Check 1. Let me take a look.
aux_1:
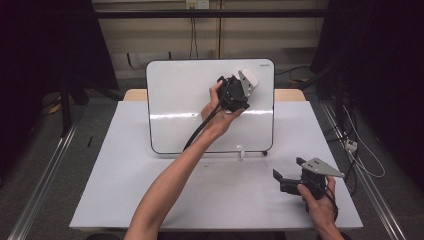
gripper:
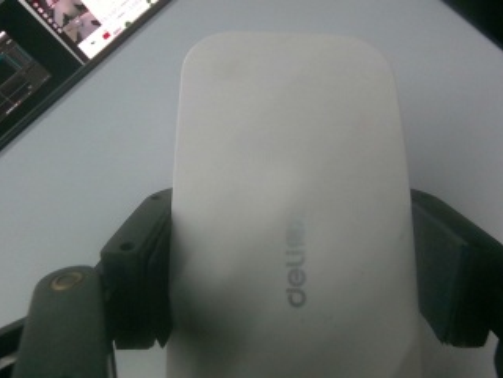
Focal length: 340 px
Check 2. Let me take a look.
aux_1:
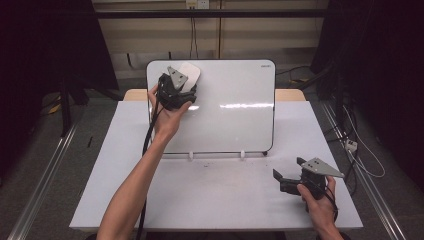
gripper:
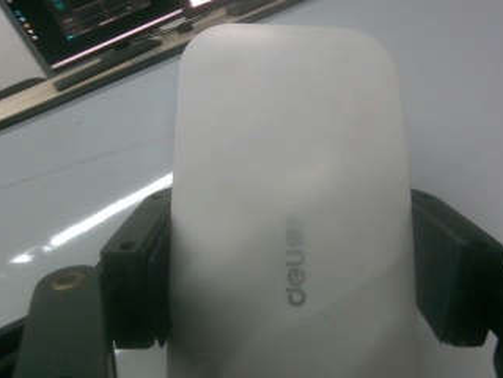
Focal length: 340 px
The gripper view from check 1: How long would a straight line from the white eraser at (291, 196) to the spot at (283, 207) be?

The Euclidean distance from the white eraser at (291, 196) to the spot at (283, 207) measures 0.4 cm.

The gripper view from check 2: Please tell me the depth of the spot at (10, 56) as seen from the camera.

The depth of the spot at (10, 56) is 325.0 cm.

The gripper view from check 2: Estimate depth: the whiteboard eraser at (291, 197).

The estimated depth of the whiteboard eraser at (291, 197) from the camera is 8.6 cm.

